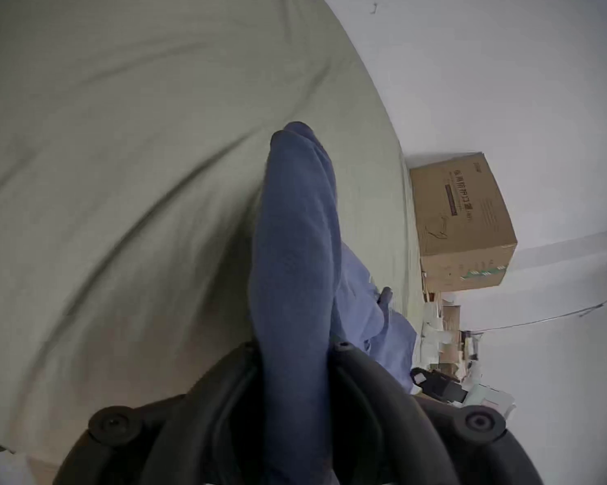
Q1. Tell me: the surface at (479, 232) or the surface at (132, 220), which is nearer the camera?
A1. Weighing the surface at (479, 232) against the surface at (132, 220) for camera distance, the nearer is the surface at (132, 220).

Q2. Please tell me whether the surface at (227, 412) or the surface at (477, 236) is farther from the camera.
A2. For the surface at (227, 412) versus the surface at (477, 236), the deeper object is the surface at (477, 236).

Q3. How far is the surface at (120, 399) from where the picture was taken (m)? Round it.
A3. The camera is separated from the surface at (120, 399) by 0.07 m.

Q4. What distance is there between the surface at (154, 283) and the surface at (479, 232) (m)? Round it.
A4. The straight-line distance between the surface at (154, 283) and the surface at (479, 232) is 1.18 m.

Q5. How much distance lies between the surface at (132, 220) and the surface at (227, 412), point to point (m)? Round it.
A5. Straight-line distance, the surface at (132, 220) to the surface at (227, 412): 0.09 m.

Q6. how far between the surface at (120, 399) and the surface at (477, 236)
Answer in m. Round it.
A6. Measured point to point, the surface at (120, 399) and the surface at (477, 236) are 1.20 m apart.

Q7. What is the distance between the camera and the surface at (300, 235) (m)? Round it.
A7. The surface at (300, 235) lies at roughly 0.09 m from the camera.

